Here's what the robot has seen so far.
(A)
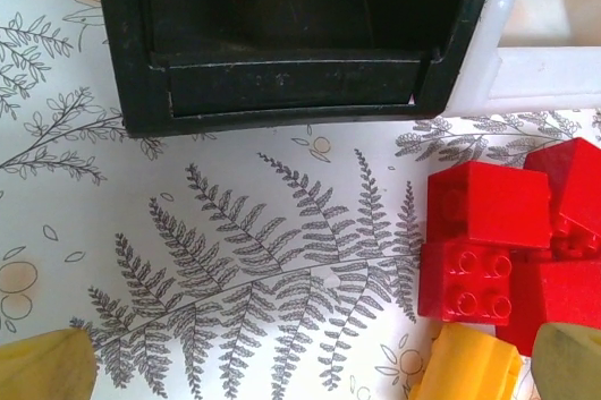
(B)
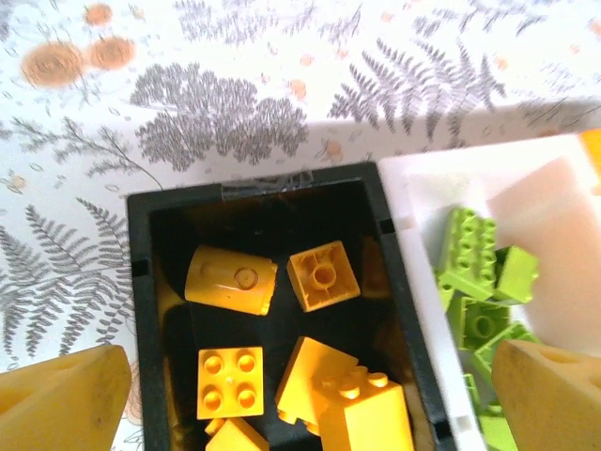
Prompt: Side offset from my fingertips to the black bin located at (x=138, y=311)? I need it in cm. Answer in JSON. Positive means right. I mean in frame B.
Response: {"right_cm": -7.0}

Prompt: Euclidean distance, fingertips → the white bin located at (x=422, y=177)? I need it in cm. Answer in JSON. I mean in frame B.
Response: {"value_cm": 13.1}

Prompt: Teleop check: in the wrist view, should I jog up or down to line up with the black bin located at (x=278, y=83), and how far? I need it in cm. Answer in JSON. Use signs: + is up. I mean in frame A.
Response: {"up_cm": 3.8}

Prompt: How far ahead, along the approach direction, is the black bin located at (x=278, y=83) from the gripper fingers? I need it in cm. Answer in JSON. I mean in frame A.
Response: {"value_cm": 8.0}

